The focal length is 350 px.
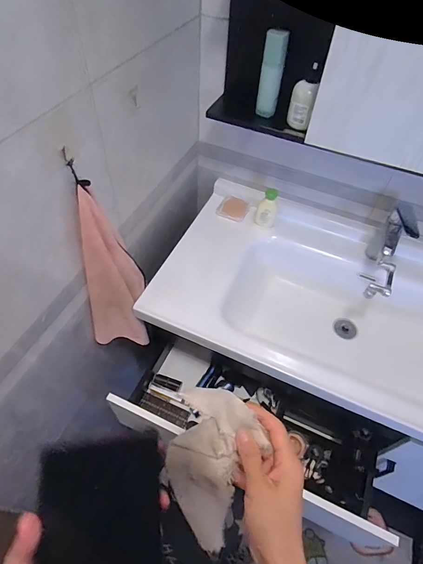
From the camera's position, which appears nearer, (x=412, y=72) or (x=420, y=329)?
(x=412, y=72)

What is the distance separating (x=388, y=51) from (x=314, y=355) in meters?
0.74

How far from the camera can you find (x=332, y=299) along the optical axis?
101.6 cm

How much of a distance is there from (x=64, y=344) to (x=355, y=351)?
0.77m

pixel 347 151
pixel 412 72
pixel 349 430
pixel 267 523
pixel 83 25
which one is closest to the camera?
pixel 267 523

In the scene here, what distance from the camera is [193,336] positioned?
3.071 feet

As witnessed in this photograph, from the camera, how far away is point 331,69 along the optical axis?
0.62 m

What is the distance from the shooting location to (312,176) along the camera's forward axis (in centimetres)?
94.4

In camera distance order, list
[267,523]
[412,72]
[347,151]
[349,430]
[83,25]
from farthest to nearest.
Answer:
1. [349,430]
2. [347,151]
3. [412,72]
4. [83,25]
5. [267,523]

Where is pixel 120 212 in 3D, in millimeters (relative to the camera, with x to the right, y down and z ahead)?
(-203, -156, 775)

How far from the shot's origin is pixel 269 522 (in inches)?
12.35

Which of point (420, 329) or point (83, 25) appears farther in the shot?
point (420, 329)

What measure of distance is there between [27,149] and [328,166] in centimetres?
71.7

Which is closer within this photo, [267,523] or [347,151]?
[267,523]

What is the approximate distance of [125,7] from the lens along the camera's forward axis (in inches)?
22.64

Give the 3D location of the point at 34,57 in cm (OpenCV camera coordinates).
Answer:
(-23.5, -29.9, 46.2)

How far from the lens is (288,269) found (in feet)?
3.39

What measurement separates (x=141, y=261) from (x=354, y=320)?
628mm

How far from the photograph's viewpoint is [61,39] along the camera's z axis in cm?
48.3

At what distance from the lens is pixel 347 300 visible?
3.301 feet

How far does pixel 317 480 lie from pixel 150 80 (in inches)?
37.95

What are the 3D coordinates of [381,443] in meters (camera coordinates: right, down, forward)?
(0.411, 0.390, 0.839)

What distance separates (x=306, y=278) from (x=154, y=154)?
21.60 inches
